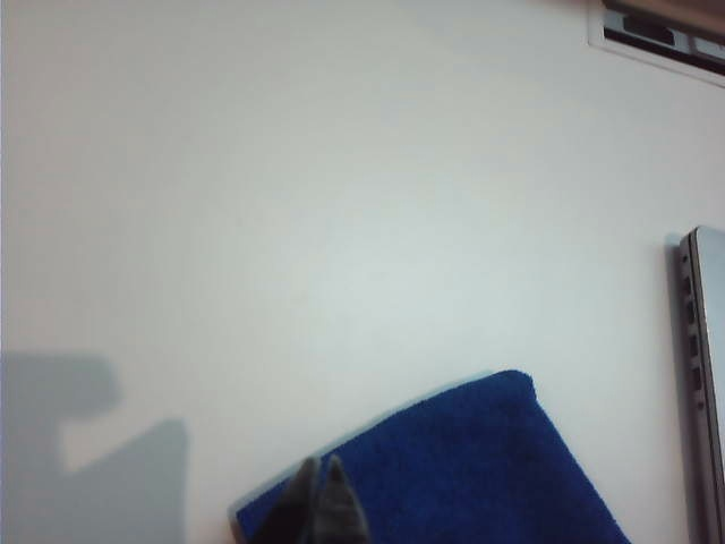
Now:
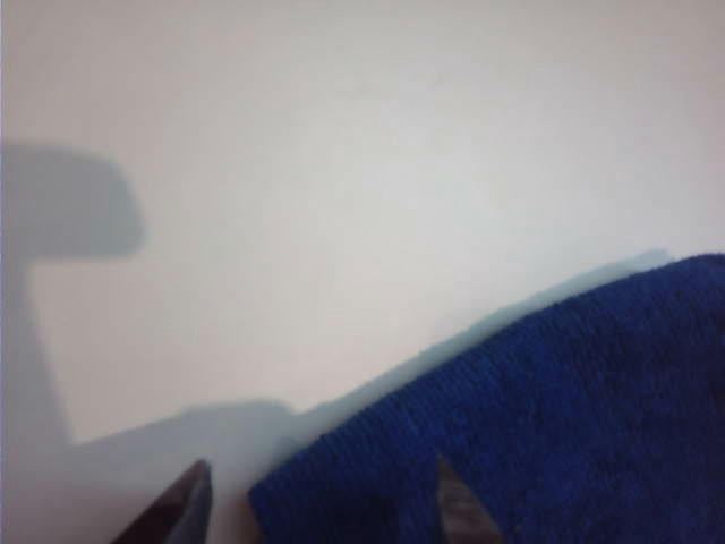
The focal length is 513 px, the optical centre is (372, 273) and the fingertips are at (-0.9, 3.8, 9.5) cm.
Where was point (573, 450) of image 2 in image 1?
[423, 489]
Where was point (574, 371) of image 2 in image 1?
[423, 442]
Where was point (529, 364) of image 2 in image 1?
[394, 438]
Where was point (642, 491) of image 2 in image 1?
[469, 514]
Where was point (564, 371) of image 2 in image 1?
[416, 442]
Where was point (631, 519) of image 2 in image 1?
[463, 532]
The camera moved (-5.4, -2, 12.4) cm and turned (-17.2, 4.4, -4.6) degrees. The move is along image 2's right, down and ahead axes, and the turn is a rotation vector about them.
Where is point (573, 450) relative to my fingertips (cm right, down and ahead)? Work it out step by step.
Same point in image 1: (423, 489)
Lens distortion: small
Corrected for the turn = (423, 489) rotated by (17.2, -4.4, 4.6) degrees = (371, 325)
Shift in x = 371 − 573 = -202 px
Pixels from centre = 371 − 372 = -1 px
Depth = (focal length × move right − pixels from centre × move ahead) ÷ shift = (513 × (-5.4) − (-1) × 12.4) ÷ (-202) = (-2770.2 − (-12.4)) ÷ (-202) = -2757.8 ÷ (-202) = 13.7 cm
Right of the camera = (x − centre x) × depth ÷ focal length = (573 − 372) × 13.7 ÷ 513 = 5.4 cm
Down from the camera = (y − centre y) × depth ÷ focal length = (450 − 273) × 13.7 ÷ 513 = 4.7 cm
From the fingertips = (right, down, depth) − fingertips = (5.4, 4.7, 13.7) − (-0.9, 3.8, 9.5) = (6.3, 0.9, 4.2) cm
Between the fingers? no
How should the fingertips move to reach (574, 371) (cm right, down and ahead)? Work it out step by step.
Same point in image 1: (423, 442)
Lens distortion: small
Corrected for the turn = (423, 442) rotated by (17.2, -4.4, 4.6) degrees = (375, 284)
Shift in x = 375 − 574 = -199 px
Pixels from centre = 375 − 372 = 3 px
Depth = (focal length × move right − pixels from centre × move ahead) ÷ shift = (513 × (-5.4) − 3 × 12.4) ÷ (-199) = (-2770.2 − 37.2) ÷ (-199) = -2807.4 ÷ (-199) = 14.1 cm
Right of the camera = (x − centre x) × depth ÷ focal length = (574 − 372) × 14.1 ÷ 513 = 5.6 cm
Down from the camera = (y − centre y) × depth ÷ focal length = (371 − 273) × 14.1 ÷ 513 = 2.7 cm
From the fingertips = (right, down, depth) − fingertips = (5.6, 2.7, 14.1) − (-0.9, 3.8, 9.5) = (6.5, -1.1, 4.6) cm
Between the fingers? no
